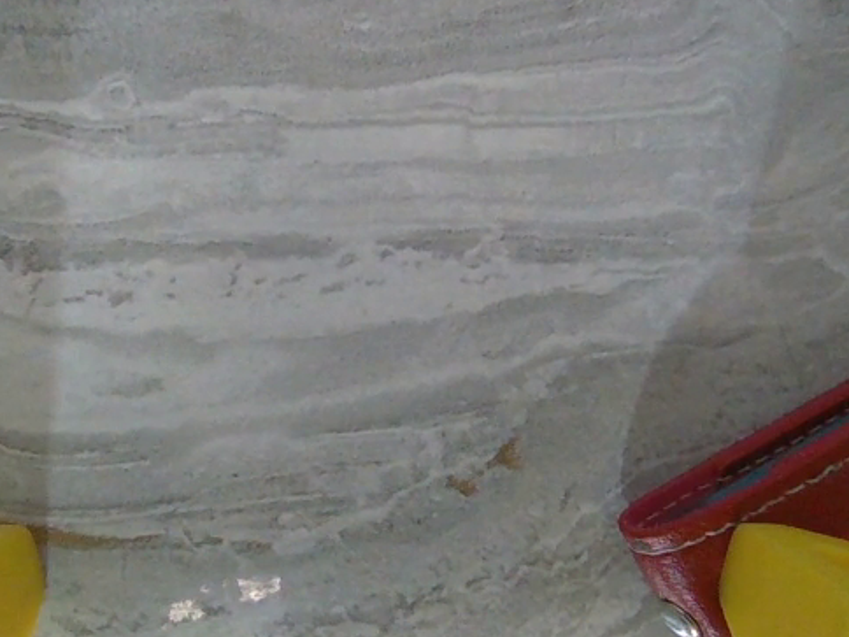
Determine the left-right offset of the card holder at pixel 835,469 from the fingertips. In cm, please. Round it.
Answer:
6 cm right.
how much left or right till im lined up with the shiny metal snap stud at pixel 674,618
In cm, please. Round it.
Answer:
4 cm right.
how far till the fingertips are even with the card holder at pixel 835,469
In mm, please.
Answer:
Roughly 6 mm.
